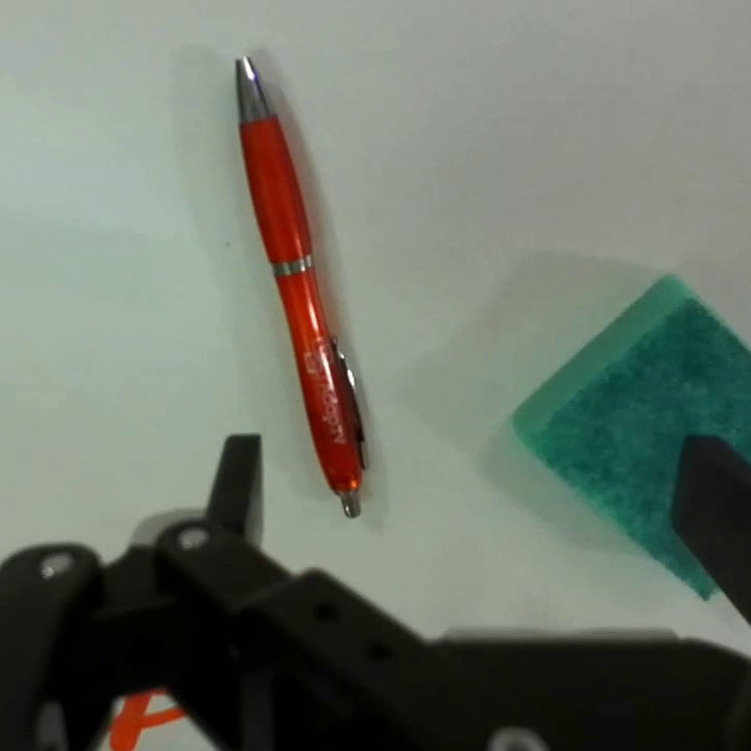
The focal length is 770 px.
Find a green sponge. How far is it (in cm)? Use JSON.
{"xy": [650, 418], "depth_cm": 21.6}
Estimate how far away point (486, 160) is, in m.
0.21
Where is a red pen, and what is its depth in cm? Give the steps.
Pixel: (297, 303)
Edge pixels: (243, 57), (359, 511)
Span in the image = √((359 − 243)² + (511 − 57)²) = 469 px
Actual span ≈ 14.1 cm
Depth = focal length × actual span ÷ span in the image = 770 × 14.1 ÷ 469 = 23.1 cm
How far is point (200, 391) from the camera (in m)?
0.25
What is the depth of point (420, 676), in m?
0.08
